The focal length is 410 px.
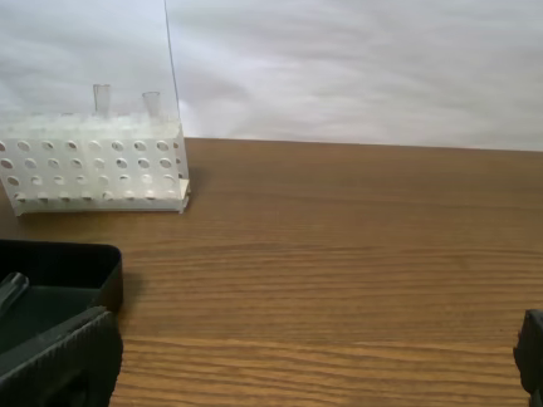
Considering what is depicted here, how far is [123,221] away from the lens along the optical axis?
17.98 inches

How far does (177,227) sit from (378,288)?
216 mm

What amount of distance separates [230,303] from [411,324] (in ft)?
0.491

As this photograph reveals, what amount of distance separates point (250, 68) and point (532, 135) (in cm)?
43.6

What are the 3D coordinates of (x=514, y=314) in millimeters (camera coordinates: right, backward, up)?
(205, -325, -94)

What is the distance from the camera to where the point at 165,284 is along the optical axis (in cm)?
37.0

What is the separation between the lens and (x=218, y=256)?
0.401 m

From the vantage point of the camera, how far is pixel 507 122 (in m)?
0.586

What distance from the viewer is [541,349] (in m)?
0.082

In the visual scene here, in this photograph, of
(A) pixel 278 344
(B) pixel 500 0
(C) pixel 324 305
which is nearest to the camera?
(A) pixel 278 344

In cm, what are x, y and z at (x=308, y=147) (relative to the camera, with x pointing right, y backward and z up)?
(5.7, -61.7, 8.4)

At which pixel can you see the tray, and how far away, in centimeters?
[30,273], 36.4 centimeters

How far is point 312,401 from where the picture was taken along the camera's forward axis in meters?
0.268

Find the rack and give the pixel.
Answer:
[87,167]

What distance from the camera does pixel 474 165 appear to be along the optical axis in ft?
1.850

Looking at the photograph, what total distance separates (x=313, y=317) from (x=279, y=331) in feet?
0.101

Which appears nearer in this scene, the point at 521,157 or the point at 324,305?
the point at 324,305

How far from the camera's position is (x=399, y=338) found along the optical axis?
1.016 feet

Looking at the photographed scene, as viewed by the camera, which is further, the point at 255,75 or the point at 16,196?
the point at 255,75
